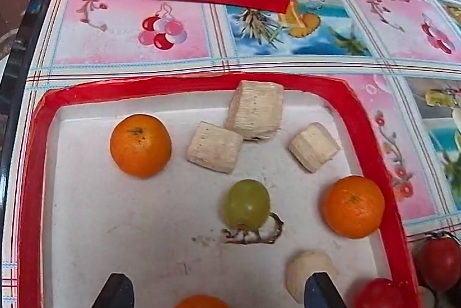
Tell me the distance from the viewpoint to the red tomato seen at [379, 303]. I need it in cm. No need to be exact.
16 cm

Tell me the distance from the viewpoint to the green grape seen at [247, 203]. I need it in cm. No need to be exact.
18 cm

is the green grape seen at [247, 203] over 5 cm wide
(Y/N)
N

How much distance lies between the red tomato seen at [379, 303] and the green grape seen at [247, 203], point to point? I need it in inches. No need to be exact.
4 in

